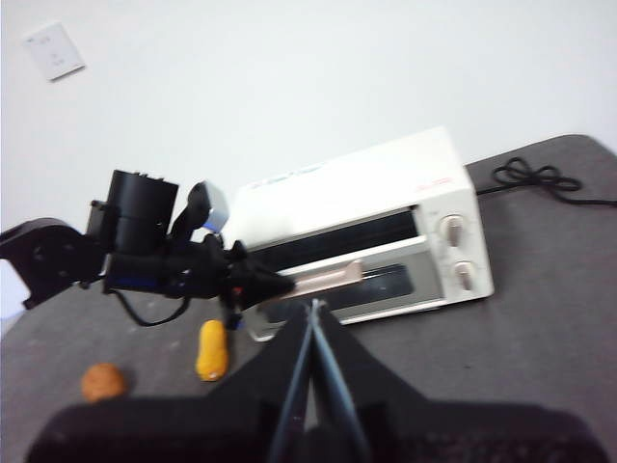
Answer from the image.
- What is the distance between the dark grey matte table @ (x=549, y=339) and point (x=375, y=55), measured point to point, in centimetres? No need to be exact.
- The distance separating the dark grey matte table @ (x=549, y=339) and point (x=375, y=55) is roughly 60 centimetres.
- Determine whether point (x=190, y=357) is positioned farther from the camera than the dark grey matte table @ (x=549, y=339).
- Yes.
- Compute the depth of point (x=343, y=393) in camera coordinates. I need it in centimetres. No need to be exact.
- The z-distance from the camera to point (x=343, y=393) is 8 centimetres.
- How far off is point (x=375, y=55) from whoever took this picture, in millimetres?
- The estimated depth of point (x=375, y=55) from the camera is 855 millimetres.
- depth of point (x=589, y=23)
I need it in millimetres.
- Point (x=589, y=23) has a depth from the camera of 817 millimetres.
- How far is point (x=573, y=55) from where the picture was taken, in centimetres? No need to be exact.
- Point (x=573, y=55) has a depth from the camera of 85 centimetres.
